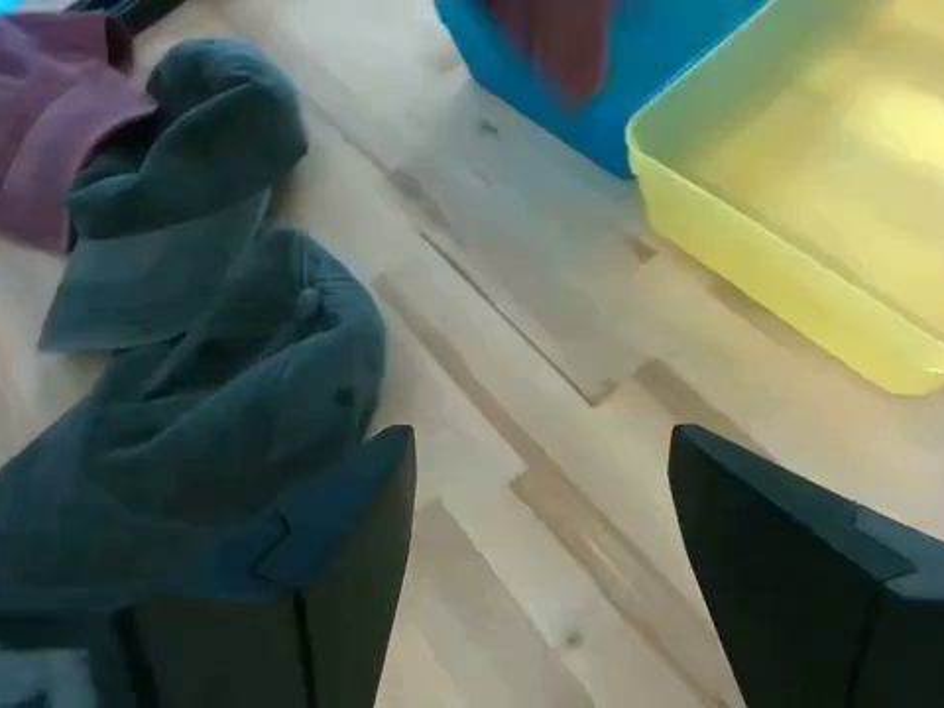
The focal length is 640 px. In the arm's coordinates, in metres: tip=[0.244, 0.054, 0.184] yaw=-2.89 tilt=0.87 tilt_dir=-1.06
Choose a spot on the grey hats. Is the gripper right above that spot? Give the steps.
Grey hats: pixel (183, 394)
Where the gripper would land: (652, 597)
Gap right in the image ≈ -0.229 m
Gap up in the image ≈ 0.102 m
Image right, in the arm's axes = (cos(yaw), sin(yaw)) = (cos(-2.89), sin(-2.89)) = (-0.969, -0.249)
Image up, in the arm's axes = (-sin(yaw), cos(yaw)) = (0.249, -0.969)
Move = gap right * image right + gap up * image up = -0.229 * (-0.969, -0.249) + 0.102 * (0.249, -0.969) = (0.247, -0.042) m
Target = tip + move = (0.244, 0.054) + (0.247, -0.042) = (0.491, 0.012) m
Distance to move = sqrt(0.247^2 + (-0.042)^2) = 0.251 m
Lined up (within 0.02 m)? 0.251 >= 0.02, so no
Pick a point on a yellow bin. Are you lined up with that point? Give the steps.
Yellow bin: pixel (872, 179)
Where the gripper would land: (652, 597)
Gap right in the image ≈ 0.140 m
Gap up in the image ≈ 0.212 m
Image right, in the arm's axes = (cos(yaw), sin(yaw)) = (cos(-2.89), sin(-2.89)) = (-0.969, -0.249)
Image up, in the arm's axes = (-sin(yaw), cos(yaw)) = (0.249, -0.969)
Move = gap right * image right + gap up * image up = 0.140 * (-0.969, -0.249) + 0.212 * (0.249, -0.969) = (-0.083, -0.240) m
Target = tip + move = (0.244, 0.054) + (-0.083, -0.240) = (0.161, -0.186) m
Distance to move = sqrt((-0.083)^2 + (-0.240)^2) = 0.254 m
Lined up (within 0.02 m)? 0.254 >= 0.02, so no
